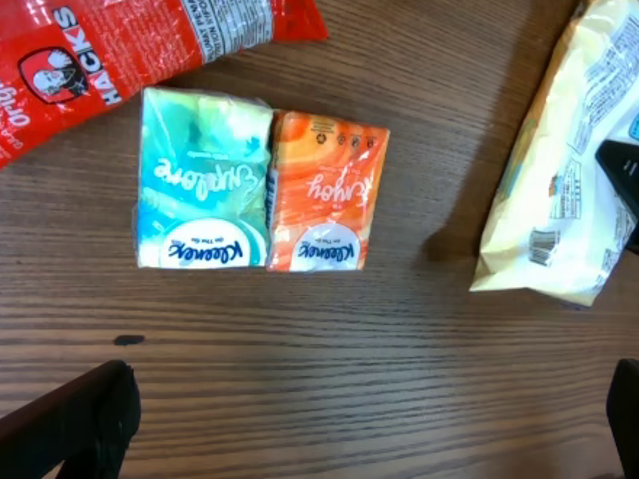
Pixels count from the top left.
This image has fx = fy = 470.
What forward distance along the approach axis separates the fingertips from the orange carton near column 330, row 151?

13.5 centimeters

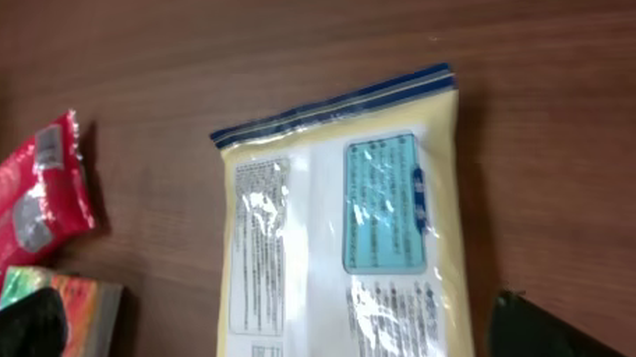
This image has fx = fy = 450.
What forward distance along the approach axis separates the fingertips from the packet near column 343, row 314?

6.9 centimeters

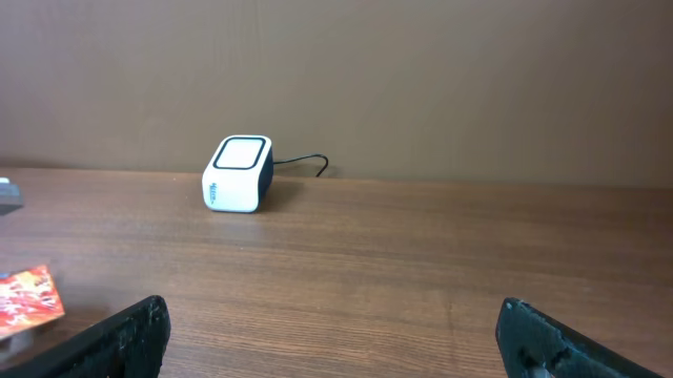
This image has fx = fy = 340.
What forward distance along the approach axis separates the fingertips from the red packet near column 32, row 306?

16.3 centimeters

